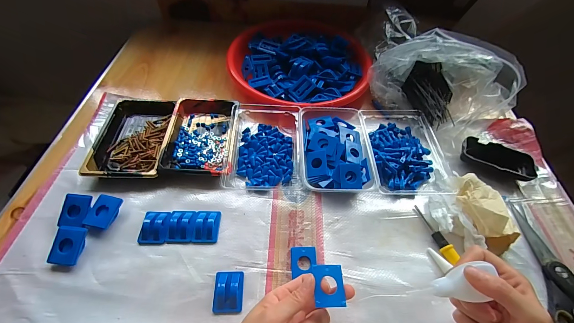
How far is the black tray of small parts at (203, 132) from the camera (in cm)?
43.5
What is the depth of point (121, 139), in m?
0.42
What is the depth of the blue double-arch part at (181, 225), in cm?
35.6
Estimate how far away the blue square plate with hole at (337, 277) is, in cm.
27.3
